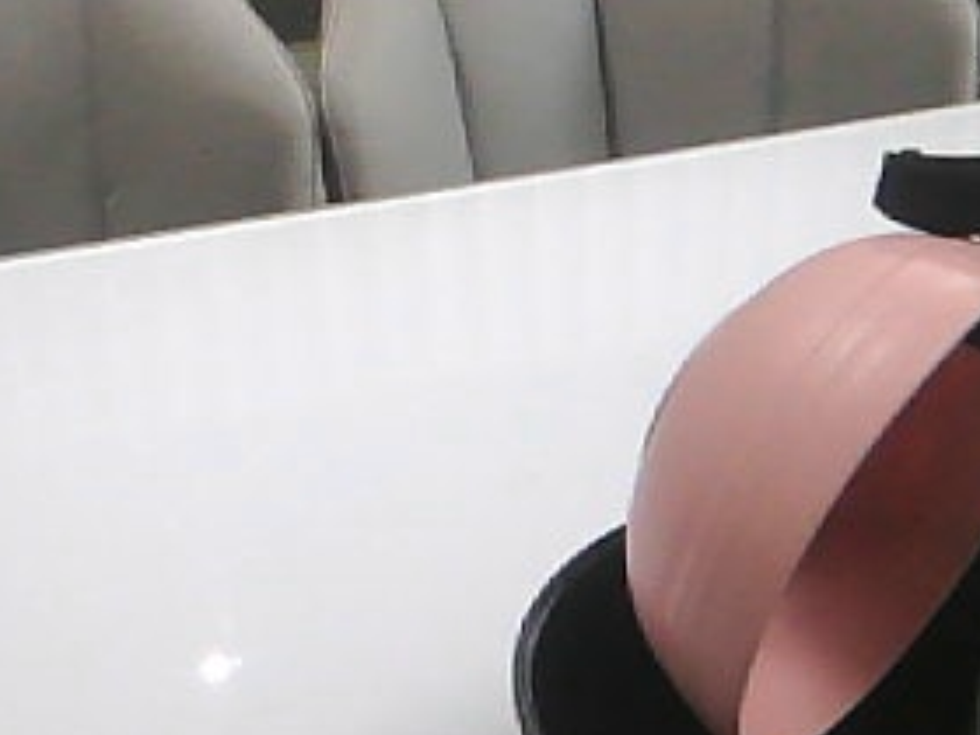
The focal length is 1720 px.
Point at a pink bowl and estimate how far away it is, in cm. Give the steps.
Location: (834, 449)
Edge pixels: (680, 689), (969, 243)
Size in pixels = sqrt((969 - 680)^2 + (689 - 243)^2) = 531 px
True size: about 11.6 cm
Depth = focal length * true size / size in pixels = 1720 * 11.6 / 531 = 37.6 cm
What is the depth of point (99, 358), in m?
0.753
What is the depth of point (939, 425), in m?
0.442
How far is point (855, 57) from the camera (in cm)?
116.9
